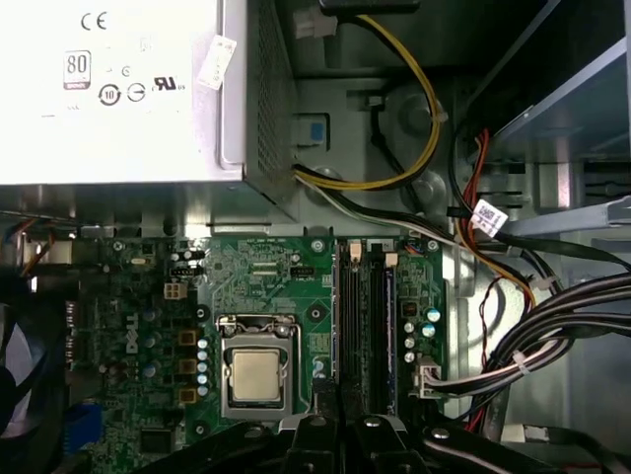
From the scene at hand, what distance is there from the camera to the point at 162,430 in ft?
0.822

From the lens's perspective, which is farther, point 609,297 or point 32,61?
point 609,297

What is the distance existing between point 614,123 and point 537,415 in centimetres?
18.3

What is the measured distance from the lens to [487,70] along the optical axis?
0.793 feet

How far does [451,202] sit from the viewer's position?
0.253m

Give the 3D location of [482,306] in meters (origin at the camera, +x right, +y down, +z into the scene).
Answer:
(0.109, 0.042, 0.252)

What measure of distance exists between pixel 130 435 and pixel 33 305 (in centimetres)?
11.6

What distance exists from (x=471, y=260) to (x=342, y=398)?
15.2 centimetres

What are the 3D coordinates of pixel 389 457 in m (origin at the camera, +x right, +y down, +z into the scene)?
(0.017, 0.048, 0.086)

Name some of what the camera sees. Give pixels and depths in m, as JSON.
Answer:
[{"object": "processor socket", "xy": [254, 375], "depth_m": 0.244}, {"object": "thin dark-blue strip", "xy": [389, 301], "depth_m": 0.235}]

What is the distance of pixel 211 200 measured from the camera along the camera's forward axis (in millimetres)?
154

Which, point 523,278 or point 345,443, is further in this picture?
point 523,278

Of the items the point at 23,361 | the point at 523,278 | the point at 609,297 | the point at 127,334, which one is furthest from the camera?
the point at 127,334

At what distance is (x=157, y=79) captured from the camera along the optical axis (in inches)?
4.48

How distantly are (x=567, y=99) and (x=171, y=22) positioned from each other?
0.143 metres

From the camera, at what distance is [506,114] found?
7.54 inches

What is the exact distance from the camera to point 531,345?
0.181 m

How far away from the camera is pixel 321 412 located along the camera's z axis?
120 millimetres
